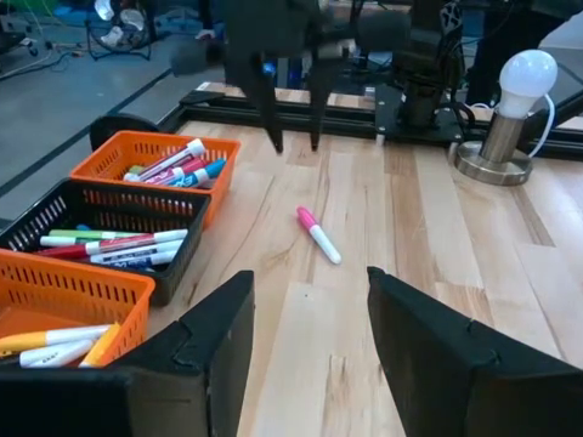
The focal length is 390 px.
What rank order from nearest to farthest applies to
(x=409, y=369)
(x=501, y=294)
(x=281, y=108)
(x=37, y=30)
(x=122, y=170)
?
(x=409, y=369) → (x=501, y=294) → (x=122, y=170) → (x=281, y=108) → (x=37, y=30)

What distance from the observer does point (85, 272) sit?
0.282m

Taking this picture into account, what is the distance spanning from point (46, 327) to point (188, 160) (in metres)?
0.221

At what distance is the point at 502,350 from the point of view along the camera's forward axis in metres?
0.065

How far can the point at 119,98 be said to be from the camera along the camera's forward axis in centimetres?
294.2

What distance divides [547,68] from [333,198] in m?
0.281

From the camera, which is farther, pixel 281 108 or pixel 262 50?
pixel 281 108

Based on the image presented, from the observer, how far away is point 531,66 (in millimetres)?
454

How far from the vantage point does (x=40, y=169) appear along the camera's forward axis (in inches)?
82.33

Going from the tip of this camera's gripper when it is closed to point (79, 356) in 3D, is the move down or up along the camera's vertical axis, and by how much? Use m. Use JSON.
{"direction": "down", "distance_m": 0.078}

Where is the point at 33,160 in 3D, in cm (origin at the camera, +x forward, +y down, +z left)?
(216.0, -32.7, 146.1)

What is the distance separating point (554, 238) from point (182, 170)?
0.410m

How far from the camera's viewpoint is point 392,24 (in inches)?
11.48

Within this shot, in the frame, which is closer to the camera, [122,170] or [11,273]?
[11,273]

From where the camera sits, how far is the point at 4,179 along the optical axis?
199.8cm

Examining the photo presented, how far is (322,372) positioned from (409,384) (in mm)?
220

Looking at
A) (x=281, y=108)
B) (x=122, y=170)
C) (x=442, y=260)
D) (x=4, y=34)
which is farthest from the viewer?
(x=4, y=34)

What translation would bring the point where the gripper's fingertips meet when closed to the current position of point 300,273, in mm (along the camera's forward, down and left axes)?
(258, 31, -2)

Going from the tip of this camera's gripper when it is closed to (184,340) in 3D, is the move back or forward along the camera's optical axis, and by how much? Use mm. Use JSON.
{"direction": "back", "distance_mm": 44}

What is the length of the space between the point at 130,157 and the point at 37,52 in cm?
414.3

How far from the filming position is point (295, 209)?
0.452m

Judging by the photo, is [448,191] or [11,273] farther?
[448,191]

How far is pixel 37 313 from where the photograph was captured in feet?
1.019

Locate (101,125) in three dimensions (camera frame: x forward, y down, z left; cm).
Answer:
(53.0, -12.8, 26.2)

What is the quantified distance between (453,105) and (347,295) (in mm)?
396

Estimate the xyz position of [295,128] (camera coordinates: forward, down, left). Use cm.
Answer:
(62.1, -14.2, -0.6)

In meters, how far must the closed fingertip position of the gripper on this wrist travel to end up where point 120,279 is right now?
0.214
